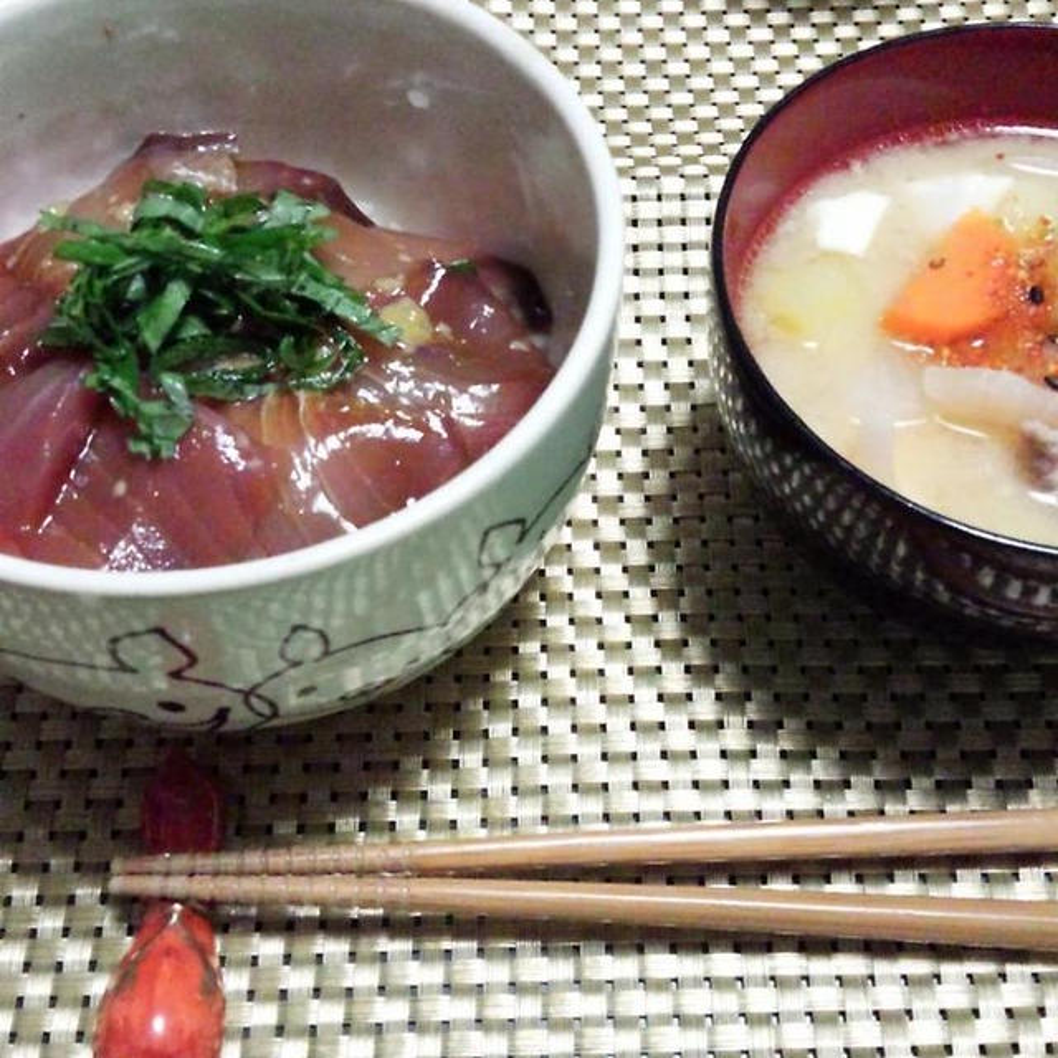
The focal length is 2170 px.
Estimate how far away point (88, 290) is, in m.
0.33
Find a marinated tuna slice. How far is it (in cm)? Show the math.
Position in the image: (166, 501)
Edges: (23, 548), (278, 488)
Apparent size = √((278 − 23)² + (548 − 488)²) = 262 px
Actual size ≈ 3.9 cm
Depth = focal length × actual size ÷ apparent size = 2170 × 3.9 ÷ 262 = 32.3 cm
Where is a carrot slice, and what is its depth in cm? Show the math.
Position in the image: (957, 285)
Edges: (906, 339), (1007, 232)
Apparent size = √((1007 − 906)² + (339 − 232)²) = 147 px
Actual size ≈ 2.7 cm
Depth = focal length × actual size ÷ apparent size = 2170 × 2.7 ÷ 147 = 39.9 cm
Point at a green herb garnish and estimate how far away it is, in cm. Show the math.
Position in the image: (205, 306)
Edges: (57, 309), (390, 326)
Apparent size = √((390 − 57)² + (326 − 309)²) = 333 px
Actual size ≈ 5.2 cm
Depth = focal length × actual size ÷ apparent size = 2170 × 5.2 ÷ 333 = 33.9 cm
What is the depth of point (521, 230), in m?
0.37
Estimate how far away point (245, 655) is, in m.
0.31
